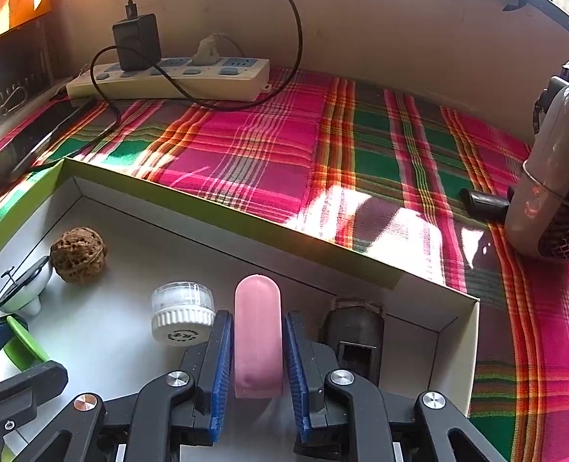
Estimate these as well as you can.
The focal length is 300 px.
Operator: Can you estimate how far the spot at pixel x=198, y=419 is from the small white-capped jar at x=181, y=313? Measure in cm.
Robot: 4.8 centimeters
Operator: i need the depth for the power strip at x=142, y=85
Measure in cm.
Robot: 27.7 centimeters
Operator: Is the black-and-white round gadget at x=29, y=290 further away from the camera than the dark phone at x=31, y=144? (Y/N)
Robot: N
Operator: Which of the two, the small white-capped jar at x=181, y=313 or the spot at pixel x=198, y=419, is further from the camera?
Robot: The small white-capped jar at x=181, y=313
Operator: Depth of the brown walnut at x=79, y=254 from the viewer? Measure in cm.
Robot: 12.1 centimeters
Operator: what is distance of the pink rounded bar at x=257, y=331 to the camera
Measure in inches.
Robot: 4.2 inches
